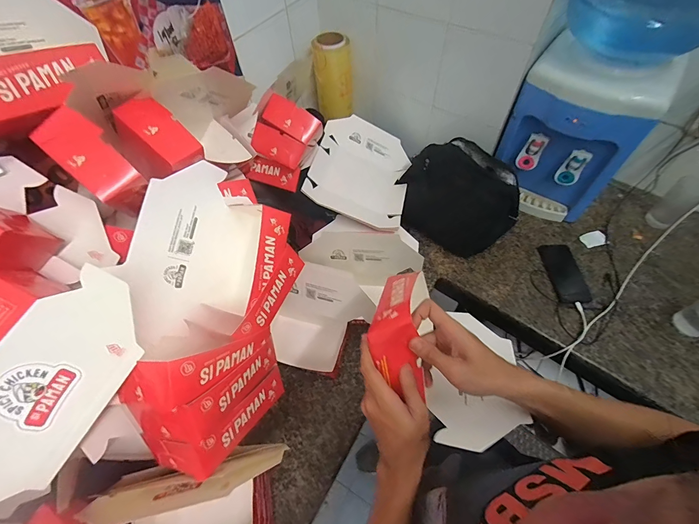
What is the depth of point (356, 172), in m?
0.92
